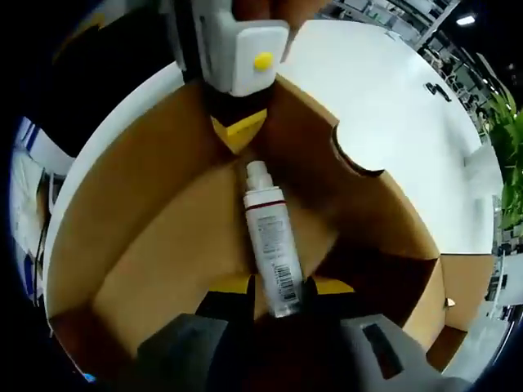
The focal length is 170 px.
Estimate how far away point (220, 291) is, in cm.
8.2
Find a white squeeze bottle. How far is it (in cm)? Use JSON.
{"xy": [265, 208], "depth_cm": 12.3}
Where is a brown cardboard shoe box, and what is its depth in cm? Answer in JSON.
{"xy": [153, 229], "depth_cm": 12.9}
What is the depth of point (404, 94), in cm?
24.7
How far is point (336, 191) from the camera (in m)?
0.11
